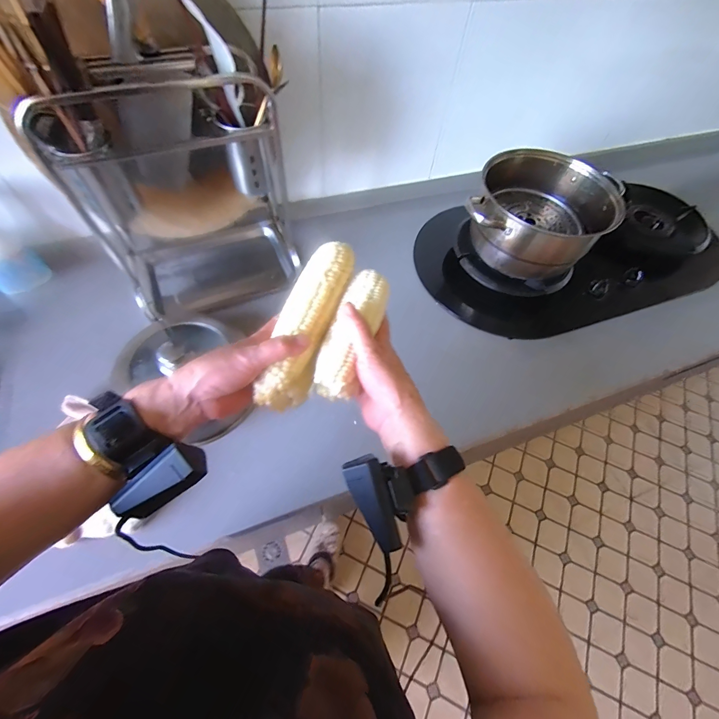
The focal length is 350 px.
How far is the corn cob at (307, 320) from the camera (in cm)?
34.8
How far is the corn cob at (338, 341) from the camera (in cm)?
35.4
